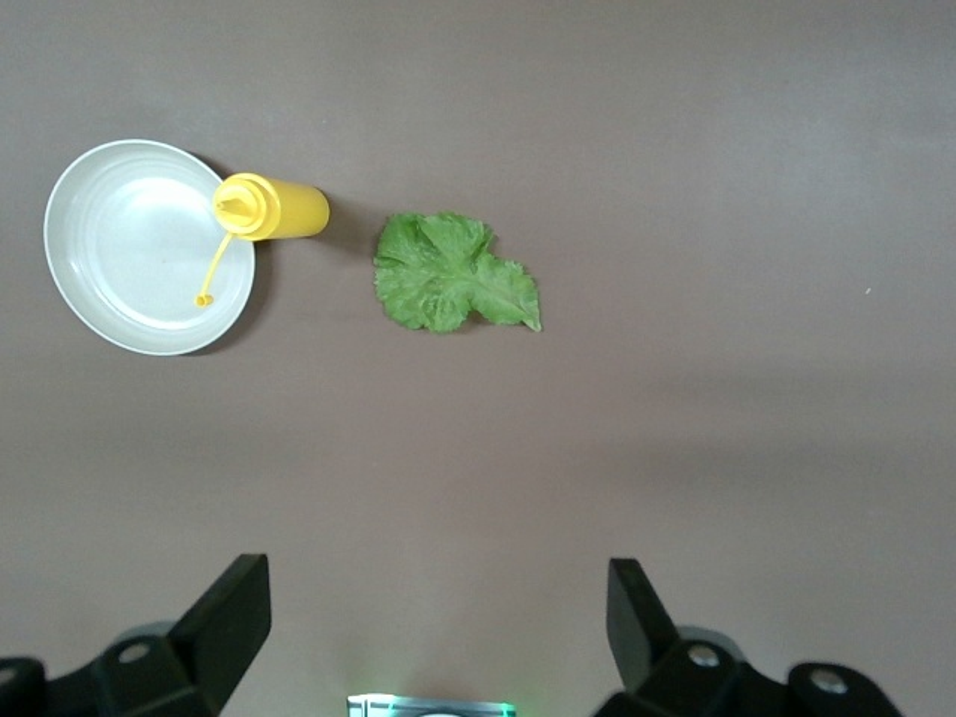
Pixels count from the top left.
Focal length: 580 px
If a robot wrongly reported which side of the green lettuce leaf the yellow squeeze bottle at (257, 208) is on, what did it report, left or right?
right
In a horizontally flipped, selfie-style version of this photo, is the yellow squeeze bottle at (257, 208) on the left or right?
right
